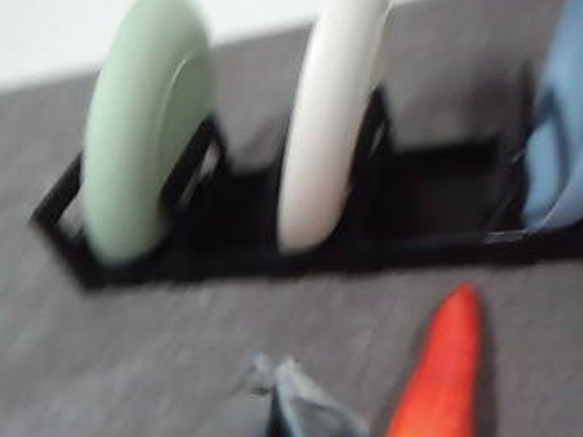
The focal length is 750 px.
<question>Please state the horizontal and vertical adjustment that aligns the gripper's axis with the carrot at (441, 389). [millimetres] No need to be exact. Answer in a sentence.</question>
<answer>To face the carrot at (441, 389) head-on, the hand should translate 79 millimeters right and 126 millimeters down.</answer>
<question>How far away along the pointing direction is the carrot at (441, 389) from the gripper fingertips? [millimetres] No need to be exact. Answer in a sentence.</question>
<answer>Only counting the approach direction, the carrot at (441, 389) is forward of the fingertip plane by 195 millimeters.</answer>
